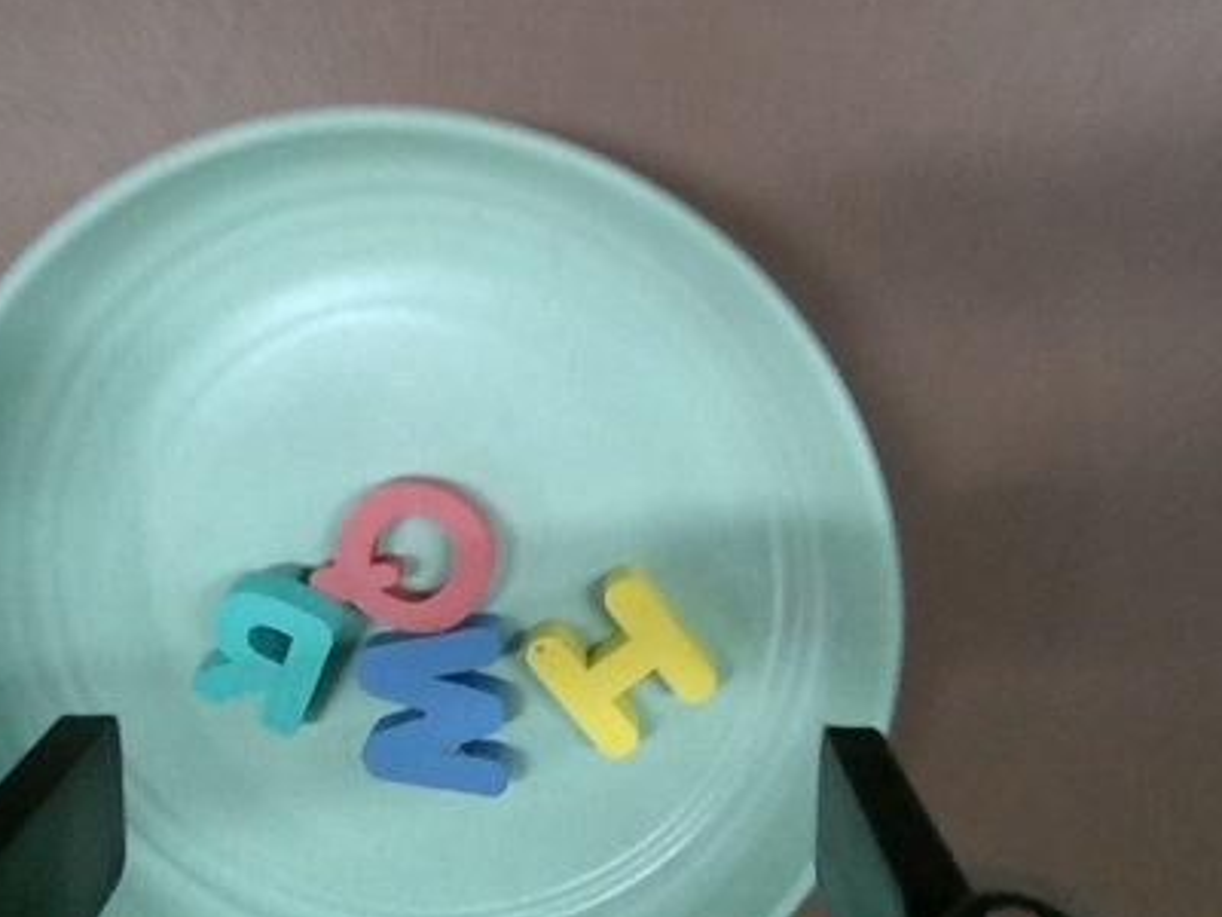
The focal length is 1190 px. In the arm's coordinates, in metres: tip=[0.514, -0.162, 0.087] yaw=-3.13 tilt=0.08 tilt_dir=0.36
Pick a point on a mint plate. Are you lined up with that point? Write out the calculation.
Mint plate: at (50, 386)
Where the gripper would land: (531, 580)
Gap right in the image: about -0.101 m
Gap up in the image: about 0.043 m
Image right, in the arm's axes = (cos(yaw), sin(yaw)) = (cos(-3.13), sin(-3.13)) = (-1.000, -0.012)
Image up, in the arm's axes = (-sin(yaw), cos(yaw)) = (0.012, -1.000)
Move = gap right * image right + gap up * image up = -0.101 * (-1.000, -0.012) + 0.043 * (0.012, -1.000) = (0.102, -0.042) m
Goal = tip + move = (0.514, -0.162) + (0.102, -0.042) = (0.616, -0.204) m
Distance to move = sqrt(0.102^2 + (-0.042)^2) = 0.110 m
Lined up (within 0.02 m)? 0.110 >= 0.02, so no
